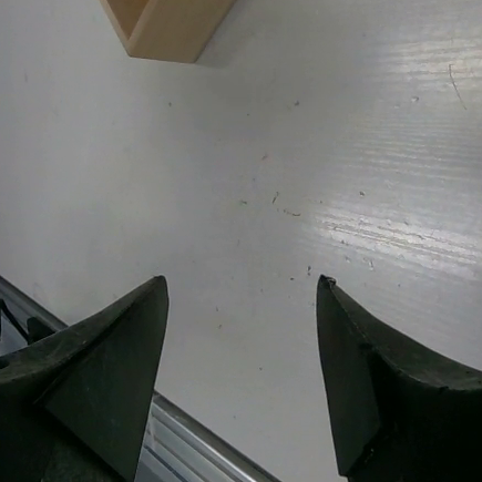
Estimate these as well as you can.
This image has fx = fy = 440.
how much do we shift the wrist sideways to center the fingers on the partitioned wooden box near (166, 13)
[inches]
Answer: 1.9in left
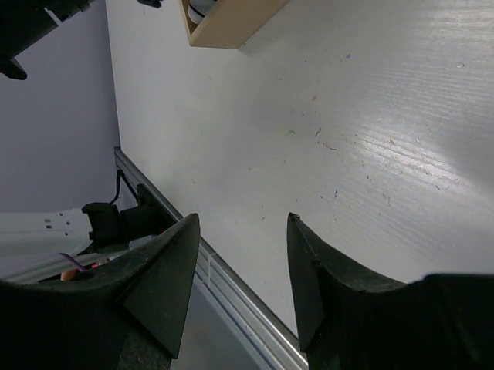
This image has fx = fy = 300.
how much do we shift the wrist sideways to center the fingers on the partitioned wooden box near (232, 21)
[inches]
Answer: 0.5in left
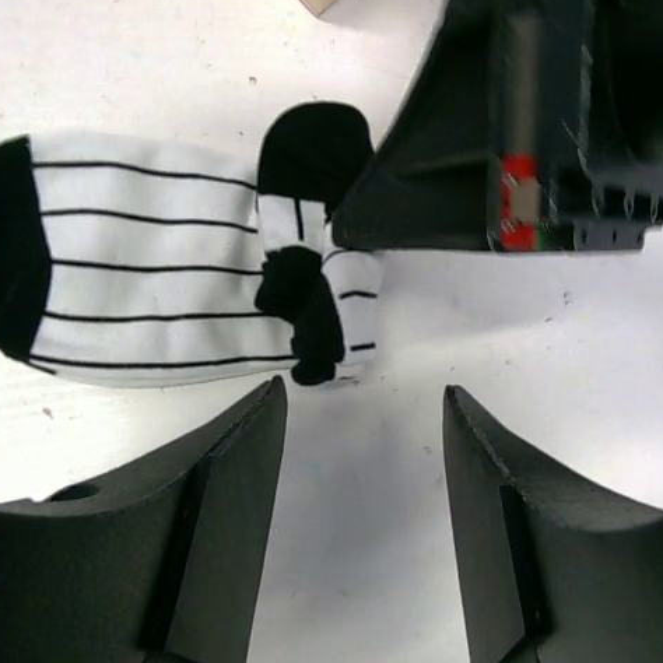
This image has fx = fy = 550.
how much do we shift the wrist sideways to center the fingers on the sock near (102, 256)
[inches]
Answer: 3.6in left
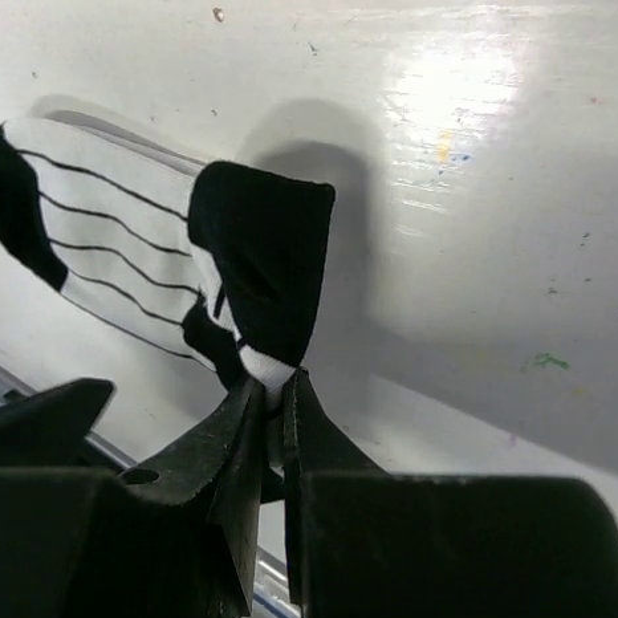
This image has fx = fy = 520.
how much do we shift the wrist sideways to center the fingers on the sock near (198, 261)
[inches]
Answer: 0.9in left
